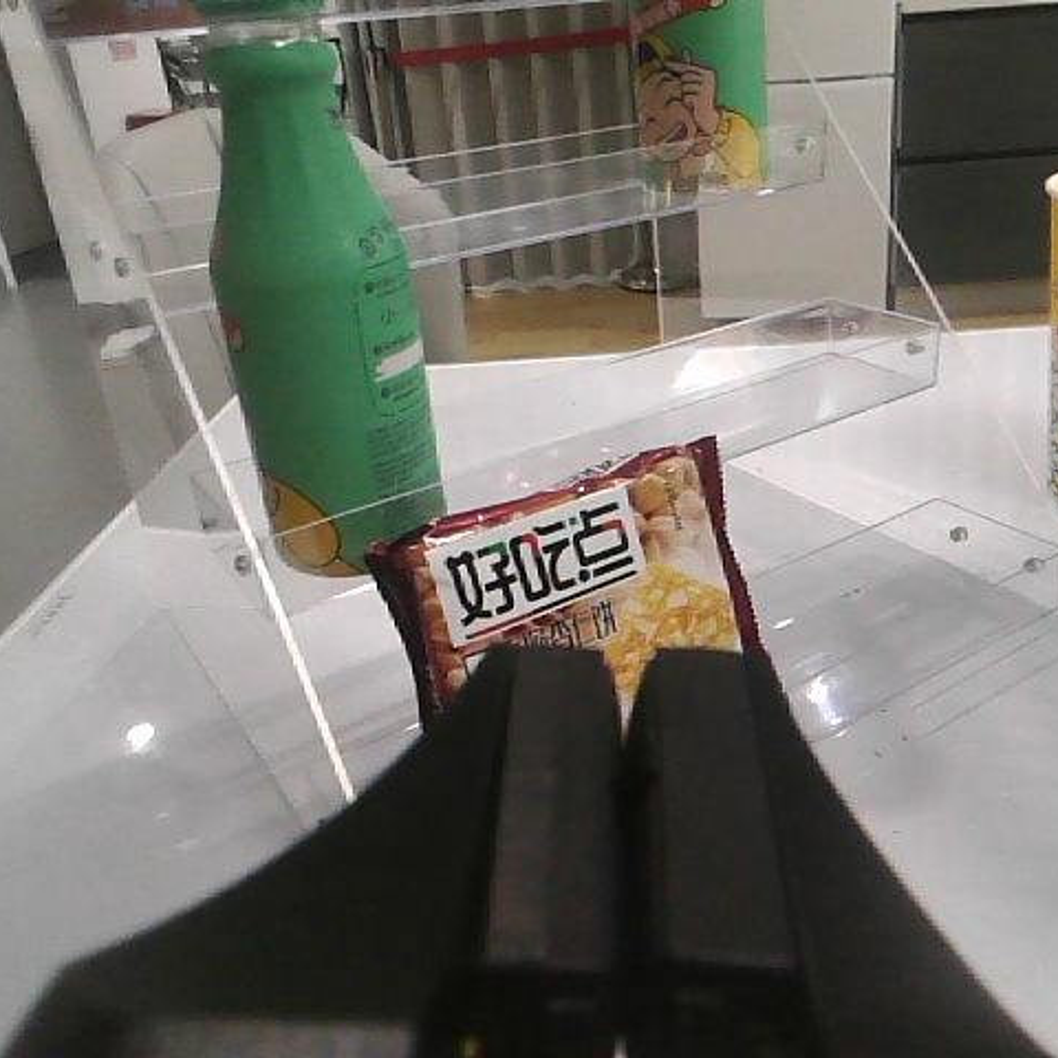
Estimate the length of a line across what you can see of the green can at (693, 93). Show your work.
Actual size ≈ 6.2 cm
Endpoints: (638, 93), (765, 93)
Size in the image = 765 - 638 = 127 px
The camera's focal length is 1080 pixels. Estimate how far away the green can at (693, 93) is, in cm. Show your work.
Distance = focal length * actual size / size in the image = 1080 * 6.2 / 127 = 52.7 cm
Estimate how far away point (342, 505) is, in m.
0.379
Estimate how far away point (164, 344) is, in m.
0.385
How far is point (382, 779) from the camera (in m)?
0.087
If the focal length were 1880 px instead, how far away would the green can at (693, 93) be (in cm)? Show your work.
Distance = focal length * actual size / size in the image = 1880 * 6.2 / 127 = 91.8 cm
